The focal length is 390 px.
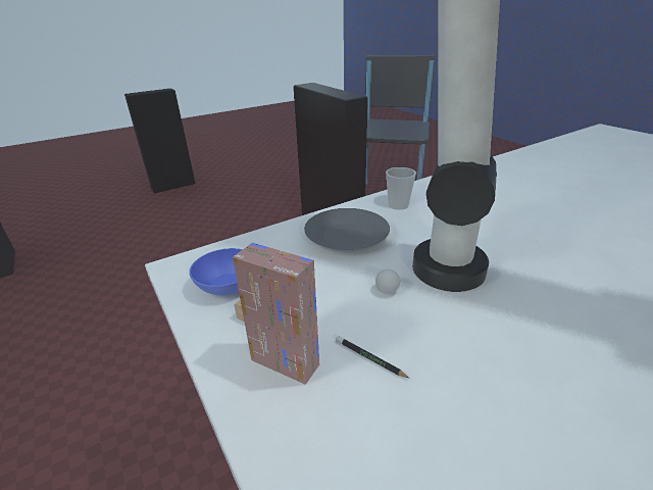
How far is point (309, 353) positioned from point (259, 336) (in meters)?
0.066

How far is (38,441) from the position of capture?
1232 millimetres

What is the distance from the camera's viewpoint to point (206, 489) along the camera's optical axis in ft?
3.597

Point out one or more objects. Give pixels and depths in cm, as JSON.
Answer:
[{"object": "ball", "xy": [388, 281], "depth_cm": 61.5}, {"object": "plate", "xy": [347, 229], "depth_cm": 81.5}, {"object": "pencil", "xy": [370, 356], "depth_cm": 51.7}, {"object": "bowl", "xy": [215, 272], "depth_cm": 68.7}]

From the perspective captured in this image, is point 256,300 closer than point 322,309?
Yes

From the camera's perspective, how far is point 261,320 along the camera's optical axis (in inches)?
18.50

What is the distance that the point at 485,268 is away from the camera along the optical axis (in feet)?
2.081

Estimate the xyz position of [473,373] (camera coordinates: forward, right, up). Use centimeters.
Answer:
(50.0, 18.7, -16.2)

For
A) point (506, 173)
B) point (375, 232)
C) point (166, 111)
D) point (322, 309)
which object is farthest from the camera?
point (166, 111)

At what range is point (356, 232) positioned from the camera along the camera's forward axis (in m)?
0.803

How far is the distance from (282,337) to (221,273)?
26.6 cm

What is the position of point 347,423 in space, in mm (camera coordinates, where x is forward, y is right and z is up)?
(445, 24, -201)

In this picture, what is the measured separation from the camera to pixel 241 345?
1.808 feet

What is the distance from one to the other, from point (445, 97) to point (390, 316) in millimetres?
318

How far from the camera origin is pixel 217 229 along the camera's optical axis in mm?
2365

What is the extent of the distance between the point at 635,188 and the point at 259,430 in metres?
1.028

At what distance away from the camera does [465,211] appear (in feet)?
1.864

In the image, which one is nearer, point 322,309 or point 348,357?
point 348,357
